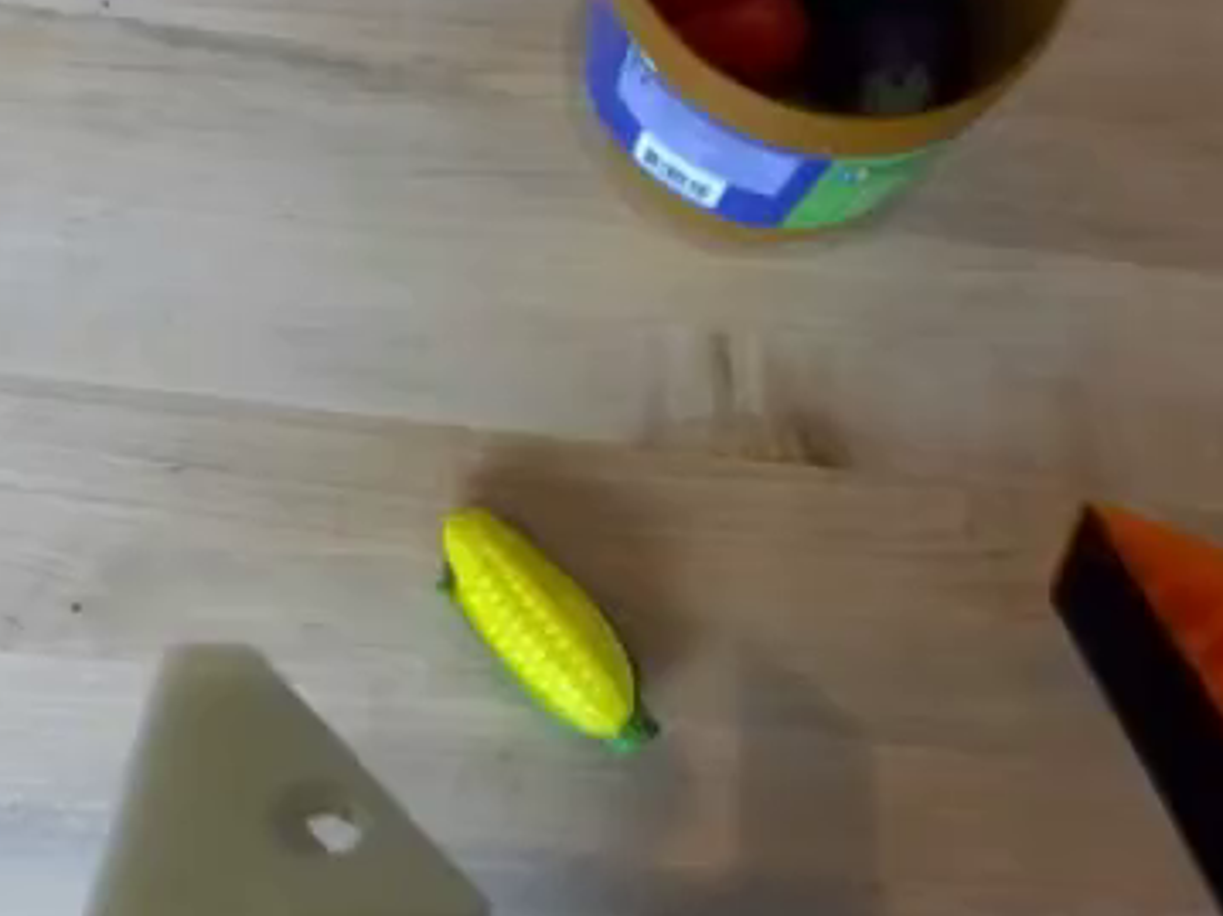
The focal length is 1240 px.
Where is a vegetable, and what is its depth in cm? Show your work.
Location: (533, 614)
Endpoints: (447, 519), (643, 741)
Size in pixels = sqrt((643 - 447)^2 + (741 - 519)^2) = 296 px
Real size: about 9.4 cm
Distance from the camera = focal length * real size / size in pixels = 1240 * 9.4 / 296 = 39.4 cm
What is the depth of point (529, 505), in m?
0.43
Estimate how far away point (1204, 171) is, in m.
0.50
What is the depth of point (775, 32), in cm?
40.3
